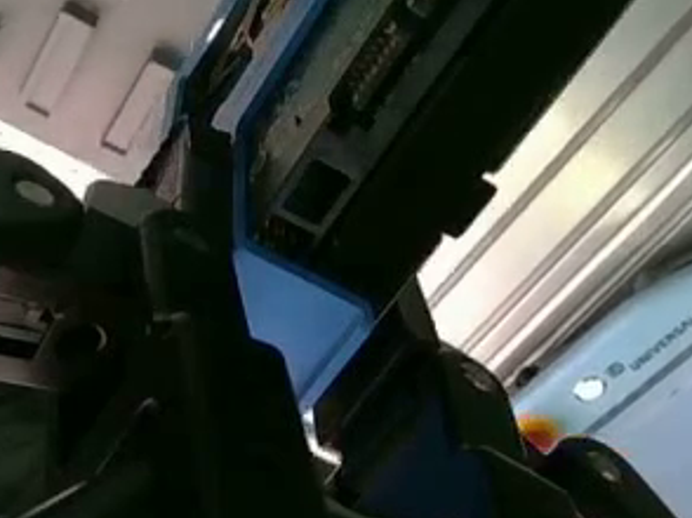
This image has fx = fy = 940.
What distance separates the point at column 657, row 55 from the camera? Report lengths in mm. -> 493 millimeters
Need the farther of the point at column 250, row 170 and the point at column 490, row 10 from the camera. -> the point at column 250, row 170
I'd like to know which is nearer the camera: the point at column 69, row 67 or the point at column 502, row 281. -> the point at column 69, row 67
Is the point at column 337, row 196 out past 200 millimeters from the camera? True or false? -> false
